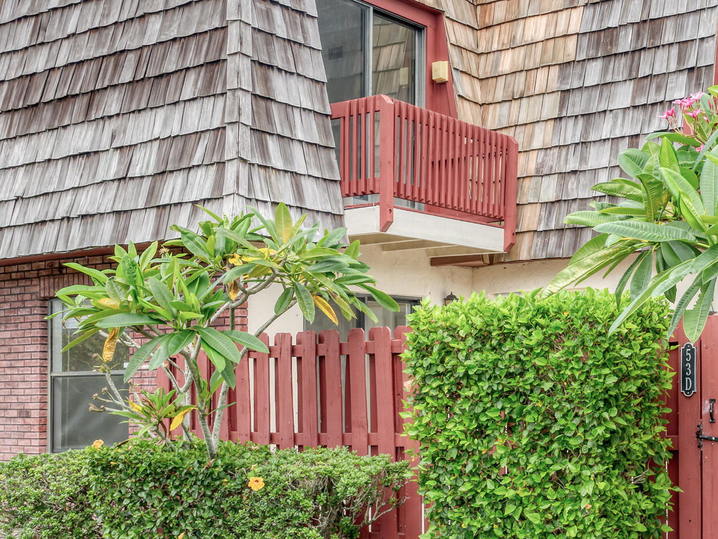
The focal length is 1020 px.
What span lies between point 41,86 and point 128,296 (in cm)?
459

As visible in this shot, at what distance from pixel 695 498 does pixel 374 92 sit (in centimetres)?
623

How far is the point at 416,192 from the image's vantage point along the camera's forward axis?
30.6 feet

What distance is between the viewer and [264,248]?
6.86m

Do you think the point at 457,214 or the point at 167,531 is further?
the point at 457,214

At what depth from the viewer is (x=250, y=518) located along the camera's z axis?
21.1 feet

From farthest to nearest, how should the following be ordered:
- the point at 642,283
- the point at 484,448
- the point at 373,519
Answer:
the point at 373,519 → the point at 484,448 → the point at 642,283

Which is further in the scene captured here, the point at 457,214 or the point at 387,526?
the point at 457,214

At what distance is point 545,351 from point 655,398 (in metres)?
0.73

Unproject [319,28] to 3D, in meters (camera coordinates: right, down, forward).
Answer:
(-0.33, -2.20, 9.72)

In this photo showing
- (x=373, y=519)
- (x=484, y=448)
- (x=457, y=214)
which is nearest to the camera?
(x=484, y=448)

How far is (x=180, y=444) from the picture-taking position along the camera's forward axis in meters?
7.19

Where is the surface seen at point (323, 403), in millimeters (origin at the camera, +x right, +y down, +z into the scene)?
(-225, 923, 7112)

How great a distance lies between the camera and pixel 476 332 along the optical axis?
204 inches

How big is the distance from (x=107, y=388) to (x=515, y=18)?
5.67 m

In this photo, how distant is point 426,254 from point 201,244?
154 inches

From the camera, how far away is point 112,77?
32.1 ft

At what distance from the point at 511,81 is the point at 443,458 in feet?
21.4

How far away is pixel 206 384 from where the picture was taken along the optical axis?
7025 millimetres

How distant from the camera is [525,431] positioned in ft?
16.3

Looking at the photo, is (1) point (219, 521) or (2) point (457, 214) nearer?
(1) point (219, 521)

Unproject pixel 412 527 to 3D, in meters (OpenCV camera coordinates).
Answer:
(0.34, 1.63, 6.43)

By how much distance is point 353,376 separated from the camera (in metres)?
6.93
